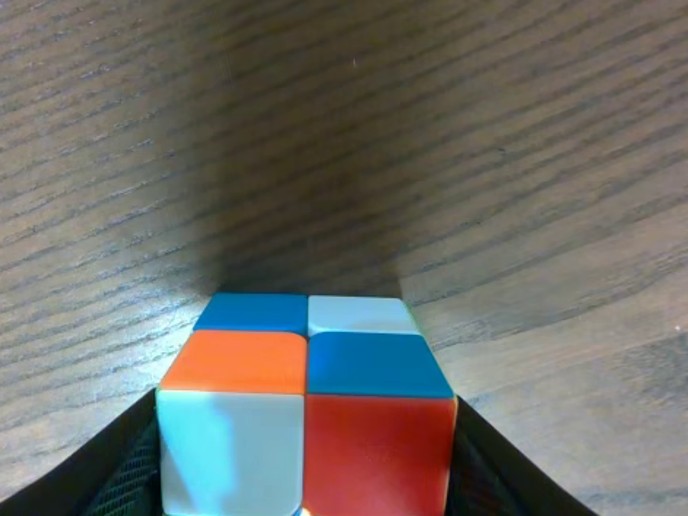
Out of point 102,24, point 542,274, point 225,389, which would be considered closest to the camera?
point 225,389

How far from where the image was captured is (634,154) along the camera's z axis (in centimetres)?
12.0

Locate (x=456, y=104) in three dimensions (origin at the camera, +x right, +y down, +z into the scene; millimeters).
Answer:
(26, -36, 115)

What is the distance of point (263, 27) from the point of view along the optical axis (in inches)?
4.25

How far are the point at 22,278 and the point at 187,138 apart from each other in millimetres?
59

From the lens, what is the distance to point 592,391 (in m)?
0.136

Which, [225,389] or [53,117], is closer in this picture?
[225,389]

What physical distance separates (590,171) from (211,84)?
95 millimetres

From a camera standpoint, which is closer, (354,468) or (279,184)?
(354,468)

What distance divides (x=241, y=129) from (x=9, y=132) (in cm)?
5.8

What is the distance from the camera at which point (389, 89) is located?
0.113 meters

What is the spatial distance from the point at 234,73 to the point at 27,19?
0.050 meters

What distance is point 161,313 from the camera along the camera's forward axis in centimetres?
12.3

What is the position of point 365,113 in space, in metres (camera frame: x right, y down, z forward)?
(0.005, -0.035, 0.114)

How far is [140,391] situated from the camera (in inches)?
5.04

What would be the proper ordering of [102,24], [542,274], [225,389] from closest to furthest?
[225,389], [102,24], [542,274]

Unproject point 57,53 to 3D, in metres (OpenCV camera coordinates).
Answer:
(-0.068, -0.049, 0.106)

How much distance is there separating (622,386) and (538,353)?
26 mm

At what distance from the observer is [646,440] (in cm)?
14.1

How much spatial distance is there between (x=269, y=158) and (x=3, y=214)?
0.071 m

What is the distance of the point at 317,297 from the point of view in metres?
0.121

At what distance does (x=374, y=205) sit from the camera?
4.71 inches

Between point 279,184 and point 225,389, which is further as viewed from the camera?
point 279,184
